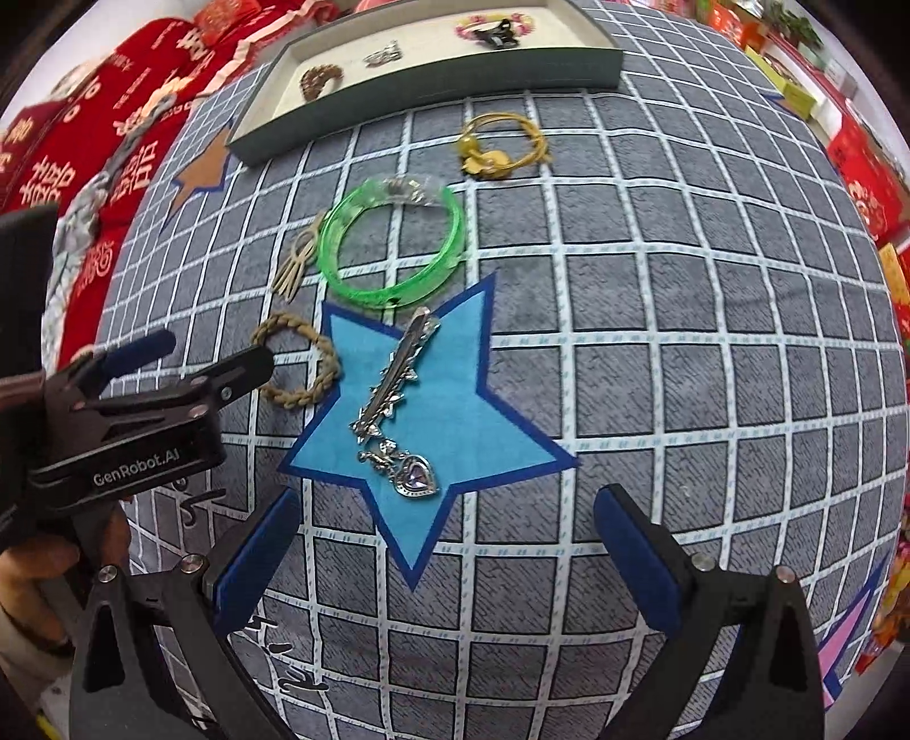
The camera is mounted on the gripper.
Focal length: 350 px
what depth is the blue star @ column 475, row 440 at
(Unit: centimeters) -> 14.0 centimeters
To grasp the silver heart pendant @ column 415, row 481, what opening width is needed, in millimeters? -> 18 millimeters
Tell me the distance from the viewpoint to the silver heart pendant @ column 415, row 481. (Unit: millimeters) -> 141 millimeters
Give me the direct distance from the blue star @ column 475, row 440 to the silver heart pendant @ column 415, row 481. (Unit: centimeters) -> 3.0 centimeters
